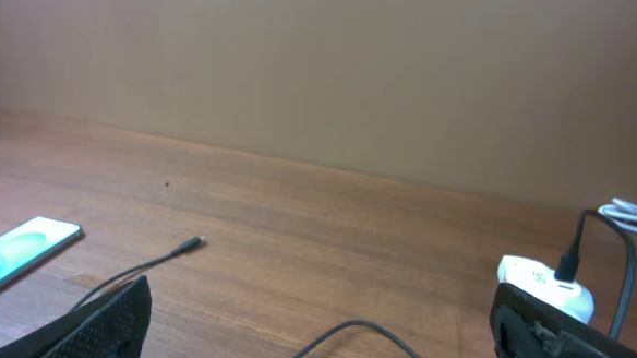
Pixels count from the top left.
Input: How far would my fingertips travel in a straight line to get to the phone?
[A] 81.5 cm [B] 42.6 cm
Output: [B]
